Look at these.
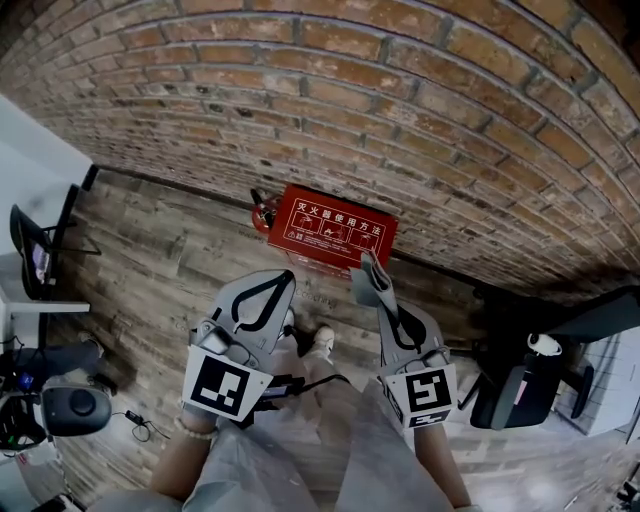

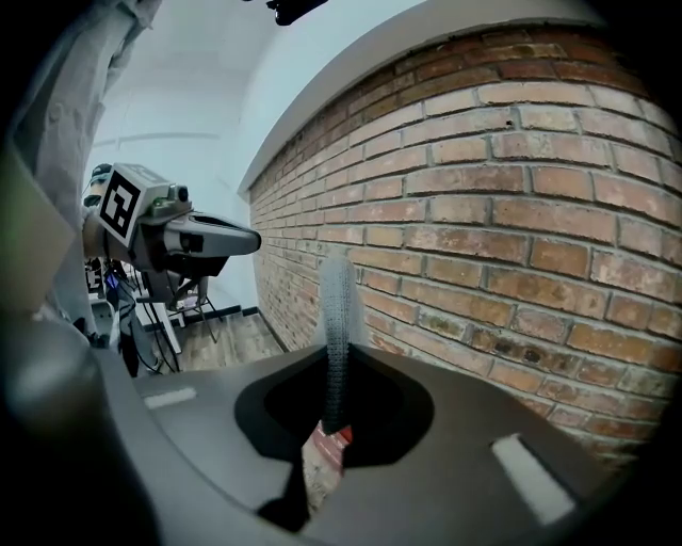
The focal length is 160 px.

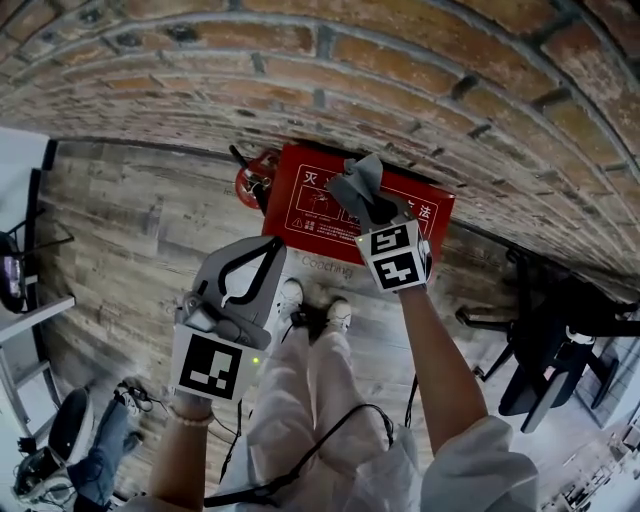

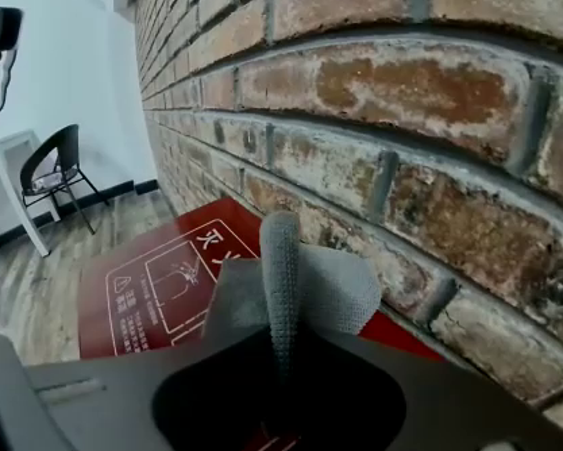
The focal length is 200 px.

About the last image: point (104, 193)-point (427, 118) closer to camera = point (427, 118)
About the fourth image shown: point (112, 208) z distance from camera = 1.344 m
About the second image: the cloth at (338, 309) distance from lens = 0.101 m
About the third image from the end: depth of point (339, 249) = 0.525 m
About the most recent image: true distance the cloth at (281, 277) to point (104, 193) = 2.023 m
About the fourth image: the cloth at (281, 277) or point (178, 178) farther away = point (178, 178)
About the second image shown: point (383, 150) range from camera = 0.348 m
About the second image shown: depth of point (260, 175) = 1.179 m
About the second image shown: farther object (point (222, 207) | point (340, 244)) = point (222, 207)
